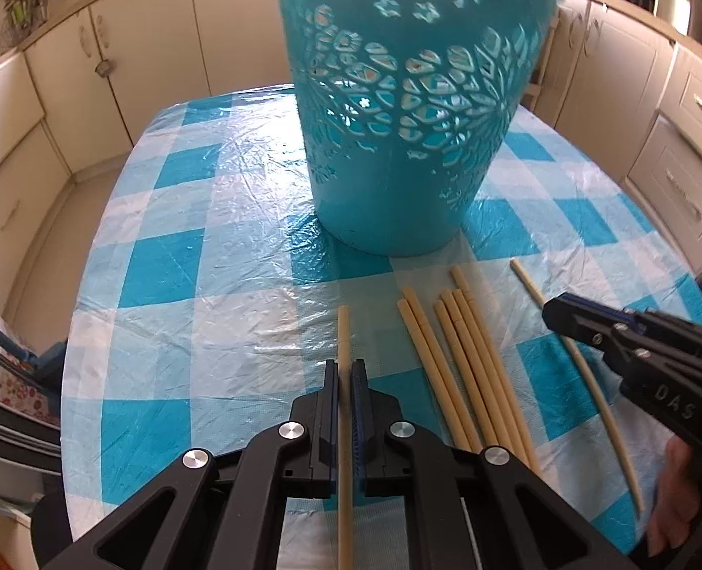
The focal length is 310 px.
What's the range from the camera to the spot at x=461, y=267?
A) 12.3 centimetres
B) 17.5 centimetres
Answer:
B)
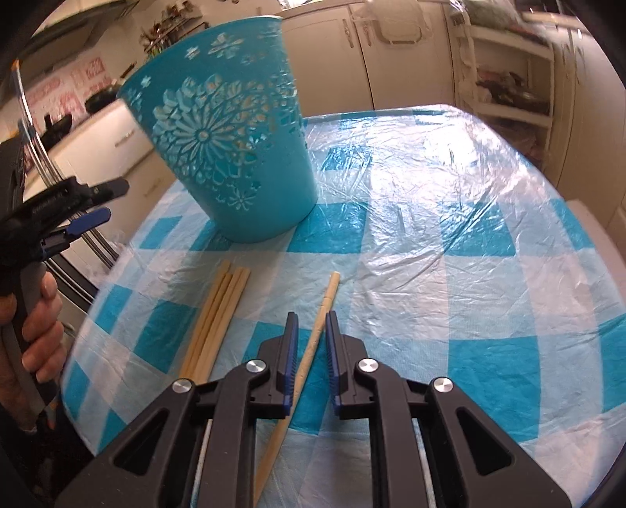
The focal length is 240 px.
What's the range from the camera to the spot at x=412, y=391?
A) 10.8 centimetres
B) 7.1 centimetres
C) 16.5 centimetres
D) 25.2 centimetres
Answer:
B)
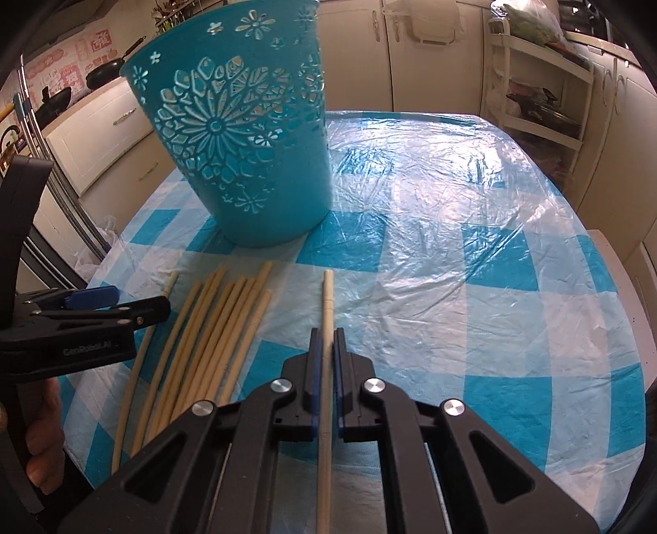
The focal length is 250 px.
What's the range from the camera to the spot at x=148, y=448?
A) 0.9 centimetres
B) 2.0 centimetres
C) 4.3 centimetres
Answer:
C)
